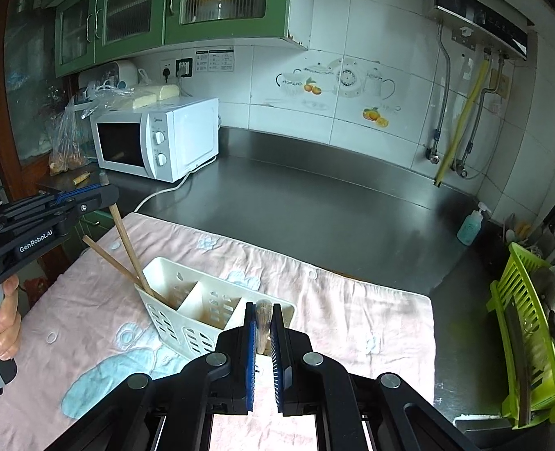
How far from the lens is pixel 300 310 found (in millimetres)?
438

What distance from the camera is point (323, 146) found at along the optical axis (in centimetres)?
91.6

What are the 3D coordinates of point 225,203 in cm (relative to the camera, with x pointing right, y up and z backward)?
(-15.0, 6.4, -71.6)

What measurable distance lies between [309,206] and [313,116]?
1.225ft

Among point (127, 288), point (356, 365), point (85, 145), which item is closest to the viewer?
point (356, 365)

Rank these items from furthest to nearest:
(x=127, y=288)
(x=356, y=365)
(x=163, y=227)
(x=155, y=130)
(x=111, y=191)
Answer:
(x=155, y=130) → (x=163, y=227) → (x=127, y=288) → (x=356, y=365) → (x=111, y=191)

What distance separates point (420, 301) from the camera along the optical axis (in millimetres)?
473

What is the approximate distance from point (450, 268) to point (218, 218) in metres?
0.683

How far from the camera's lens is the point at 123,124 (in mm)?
700

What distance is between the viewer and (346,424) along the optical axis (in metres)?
0.047

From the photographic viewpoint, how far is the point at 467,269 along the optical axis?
0.617 meters

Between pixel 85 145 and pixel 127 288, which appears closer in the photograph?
pixel 127 288

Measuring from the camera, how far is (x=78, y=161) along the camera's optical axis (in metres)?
0.856

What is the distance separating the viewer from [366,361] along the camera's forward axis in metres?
0.362

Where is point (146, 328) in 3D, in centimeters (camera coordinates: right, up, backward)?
(-22.3, -17.3, -36.2)

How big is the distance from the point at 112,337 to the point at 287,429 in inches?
12.60

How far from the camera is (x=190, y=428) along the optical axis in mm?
44

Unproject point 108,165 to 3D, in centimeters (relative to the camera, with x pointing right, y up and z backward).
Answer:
(-66.7, 25.9, -82.8)

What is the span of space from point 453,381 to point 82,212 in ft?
2.025

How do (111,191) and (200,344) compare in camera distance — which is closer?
(111,191)

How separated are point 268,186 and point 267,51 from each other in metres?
0.524

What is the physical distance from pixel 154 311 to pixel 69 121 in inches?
43.95

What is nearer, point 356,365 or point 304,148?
point 356,365
